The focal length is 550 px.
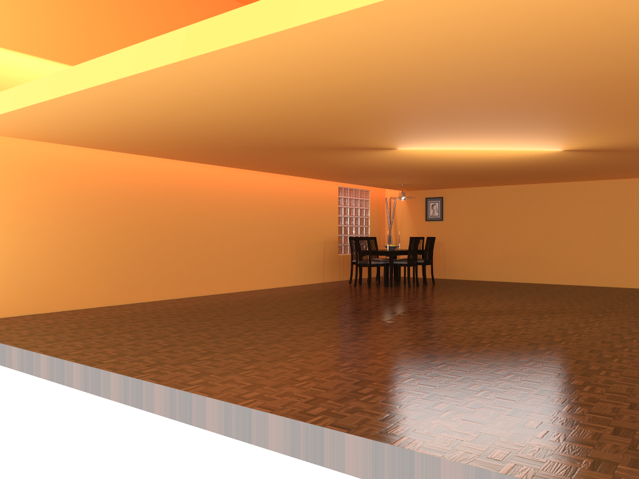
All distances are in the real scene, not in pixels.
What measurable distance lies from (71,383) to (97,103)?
1.88 meters

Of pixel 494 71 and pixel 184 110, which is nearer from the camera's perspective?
pixel 494 71

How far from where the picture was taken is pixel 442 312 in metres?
5.83

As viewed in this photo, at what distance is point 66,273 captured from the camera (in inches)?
235

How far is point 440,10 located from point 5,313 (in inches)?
201

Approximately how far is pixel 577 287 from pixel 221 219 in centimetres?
567

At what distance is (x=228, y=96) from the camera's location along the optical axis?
3.60 metres

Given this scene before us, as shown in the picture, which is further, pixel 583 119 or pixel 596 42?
pixel 583 119

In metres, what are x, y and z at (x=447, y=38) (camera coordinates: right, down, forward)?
(0.59, -0.93, 2.55)

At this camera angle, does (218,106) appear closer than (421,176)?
Yes

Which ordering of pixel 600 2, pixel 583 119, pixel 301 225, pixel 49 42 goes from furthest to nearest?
1. pixel 301 225
2. pixel 49 42
3. pixel 583 119
4. pixel 600 2

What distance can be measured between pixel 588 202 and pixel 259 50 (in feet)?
25.8

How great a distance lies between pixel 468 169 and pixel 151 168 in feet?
13.7

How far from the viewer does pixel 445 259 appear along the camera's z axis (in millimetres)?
10545

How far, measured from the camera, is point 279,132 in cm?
485

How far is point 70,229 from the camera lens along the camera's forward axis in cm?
600

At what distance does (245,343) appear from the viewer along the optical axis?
13.6ft

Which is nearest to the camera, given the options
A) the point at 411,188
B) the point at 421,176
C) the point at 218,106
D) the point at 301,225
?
the point at 218,106

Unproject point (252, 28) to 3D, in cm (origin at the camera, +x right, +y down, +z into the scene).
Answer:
(-31, -98, 256)

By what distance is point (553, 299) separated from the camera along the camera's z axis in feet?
23.1

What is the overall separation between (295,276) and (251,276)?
3.34 ft

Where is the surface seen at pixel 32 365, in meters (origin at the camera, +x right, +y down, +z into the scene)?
(-1.99, 0.88, 3.84)

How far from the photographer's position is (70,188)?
600 centimetres
